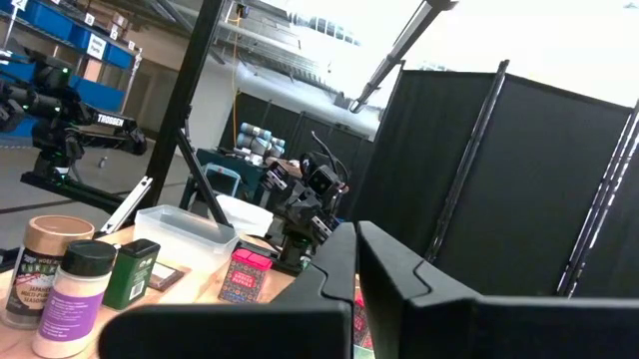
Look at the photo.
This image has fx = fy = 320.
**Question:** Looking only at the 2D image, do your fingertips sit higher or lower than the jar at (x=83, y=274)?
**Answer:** Higher.

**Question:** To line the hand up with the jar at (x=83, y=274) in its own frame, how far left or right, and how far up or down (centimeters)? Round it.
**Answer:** Left: 25 cm, down: 14 cm.

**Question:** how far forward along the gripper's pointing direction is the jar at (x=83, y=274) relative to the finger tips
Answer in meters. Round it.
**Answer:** 0.17 m.

